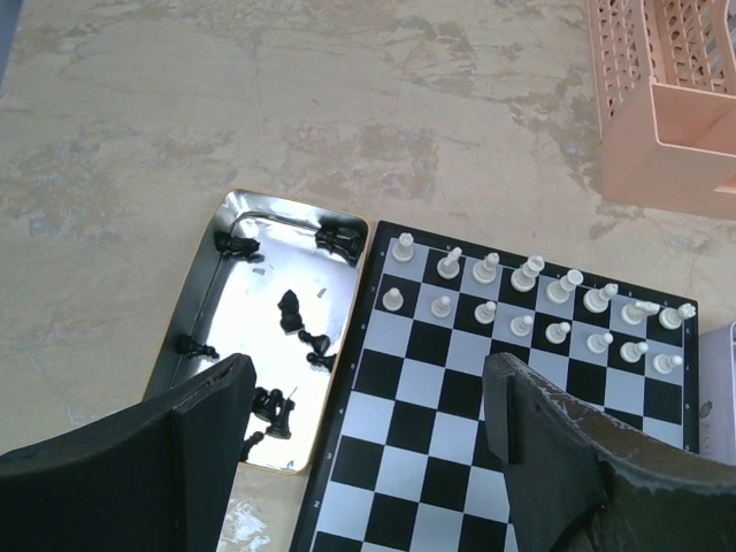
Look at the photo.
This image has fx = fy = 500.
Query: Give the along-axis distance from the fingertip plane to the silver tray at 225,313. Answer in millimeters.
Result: About 160 mm.
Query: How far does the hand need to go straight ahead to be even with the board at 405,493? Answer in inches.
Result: About 1.5 in.
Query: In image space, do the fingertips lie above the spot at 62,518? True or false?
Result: True.
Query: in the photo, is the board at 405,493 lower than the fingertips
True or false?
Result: True.
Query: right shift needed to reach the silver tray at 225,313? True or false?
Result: False.
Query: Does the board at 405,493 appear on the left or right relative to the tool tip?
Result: Right.
